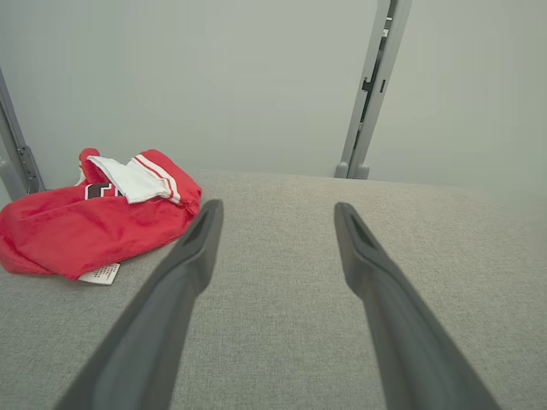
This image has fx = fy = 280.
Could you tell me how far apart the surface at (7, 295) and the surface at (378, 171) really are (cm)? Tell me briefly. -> Close to 92.6 centimeters.
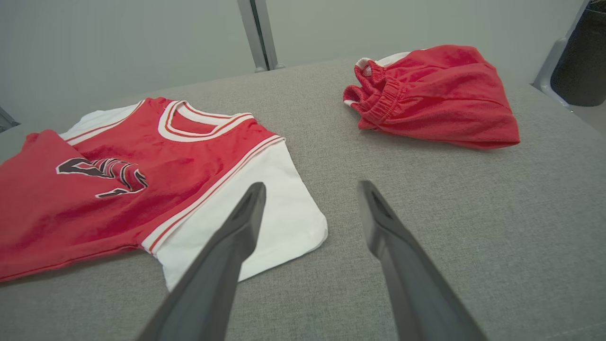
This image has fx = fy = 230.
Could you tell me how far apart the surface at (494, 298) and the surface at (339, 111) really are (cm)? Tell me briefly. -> Close to 24.3 centimeters.
